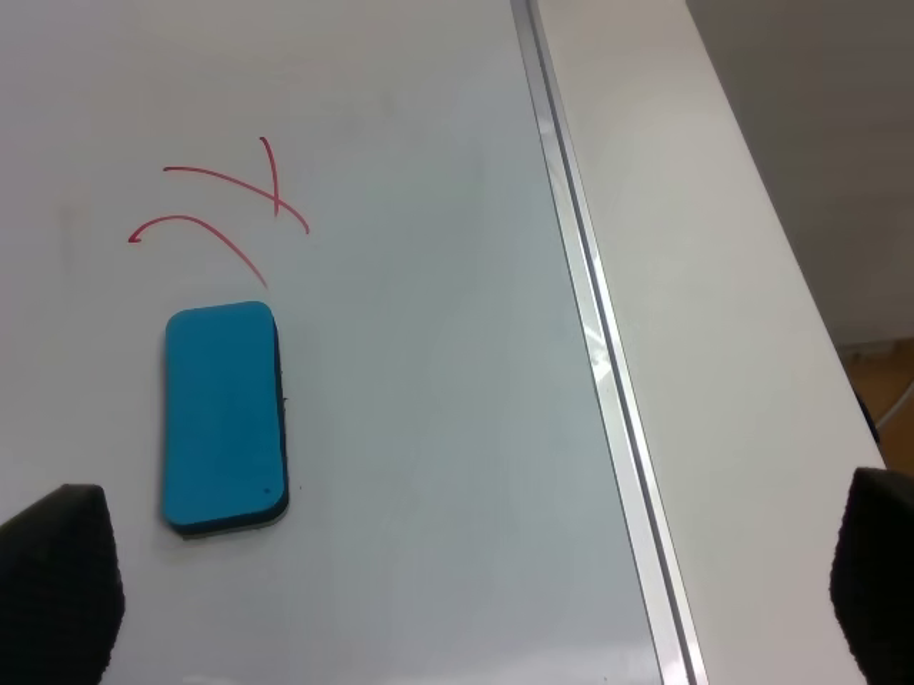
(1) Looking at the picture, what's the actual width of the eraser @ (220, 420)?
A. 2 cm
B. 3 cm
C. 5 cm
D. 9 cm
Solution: C
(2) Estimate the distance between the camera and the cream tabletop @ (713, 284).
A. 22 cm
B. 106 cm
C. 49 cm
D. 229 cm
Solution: C
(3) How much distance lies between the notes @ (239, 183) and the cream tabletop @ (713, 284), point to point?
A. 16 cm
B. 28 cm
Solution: B
